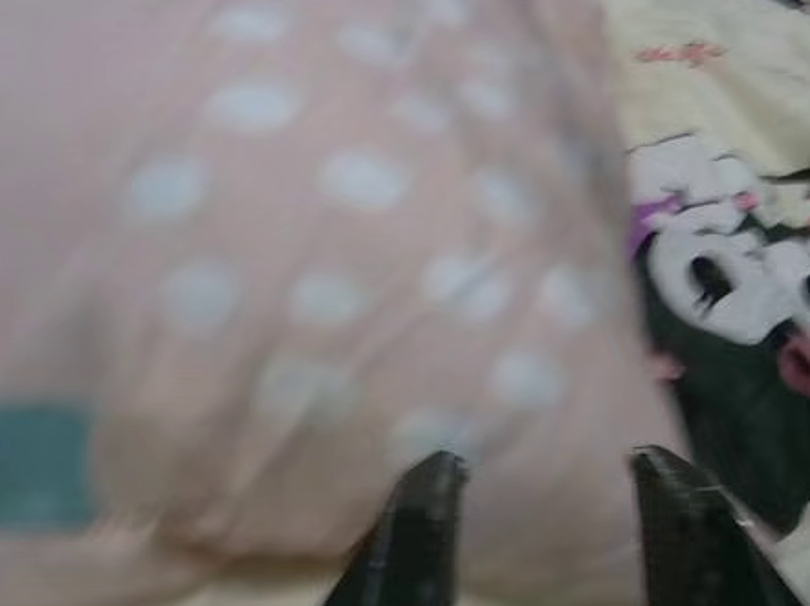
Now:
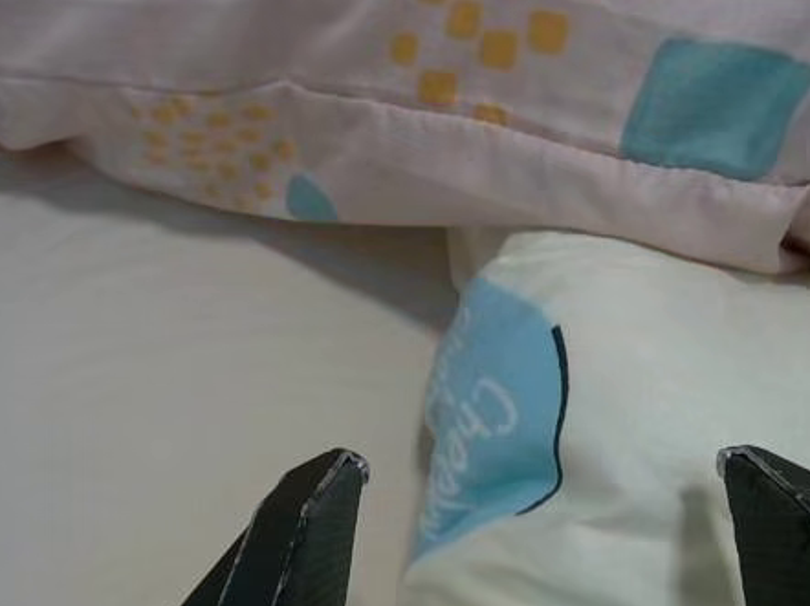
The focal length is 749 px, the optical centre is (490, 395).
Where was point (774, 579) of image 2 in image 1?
on the gripper
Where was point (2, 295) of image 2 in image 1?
out of view
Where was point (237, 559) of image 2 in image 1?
on the gripper
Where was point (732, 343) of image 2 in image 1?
out of view
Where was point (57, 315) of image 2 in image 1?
out of view
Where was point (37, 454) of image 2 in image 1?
out of view
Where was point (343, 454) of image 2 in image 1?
on the gripper
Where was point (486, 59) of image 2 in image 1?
out of view
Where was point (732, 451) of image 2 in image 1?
on the gripper
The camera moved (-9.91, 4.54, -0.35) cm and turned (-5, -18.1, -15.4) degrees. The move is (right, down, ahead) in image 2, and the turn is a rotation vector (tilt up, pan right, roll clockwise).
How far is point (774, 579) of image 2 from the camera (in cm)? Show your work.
In image 1: it moves with the camera, so can't triangulate
Estimated depth ≈ 9.5 cm
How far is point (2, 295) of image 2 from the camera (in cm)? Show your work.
In image 1: out of view, so can't triangulate
Estimated depth ≈ 28.7 cm
